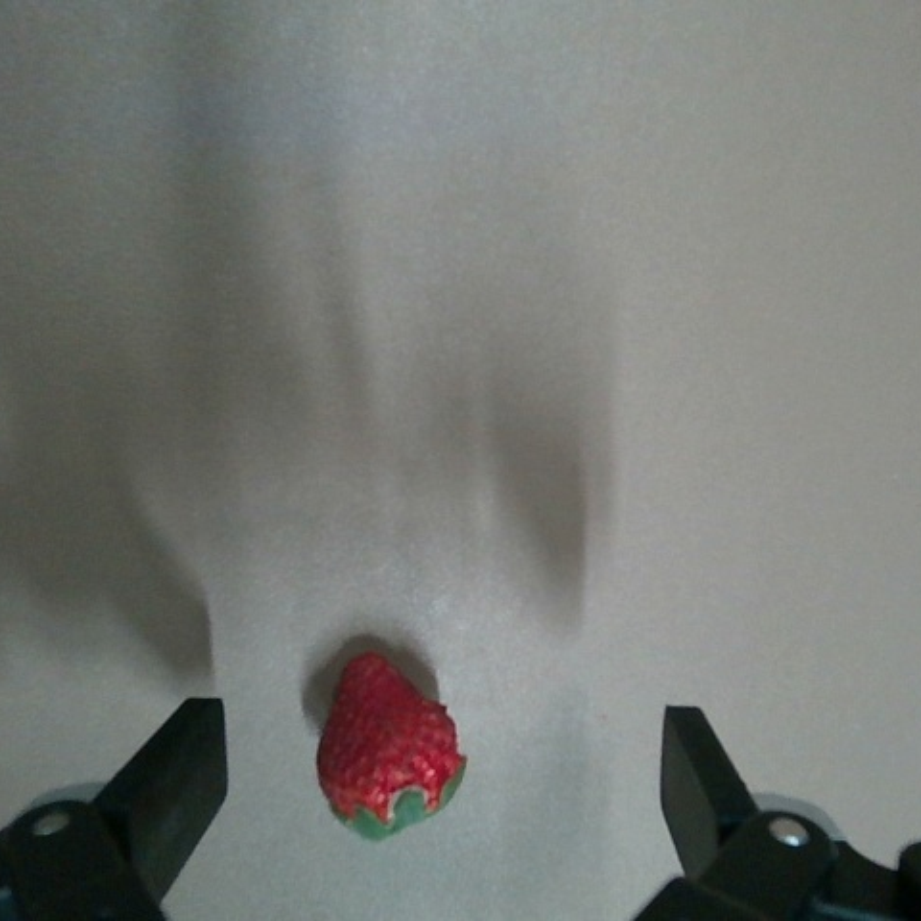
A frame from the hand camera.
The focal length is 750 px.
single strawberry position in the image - <386, 753>
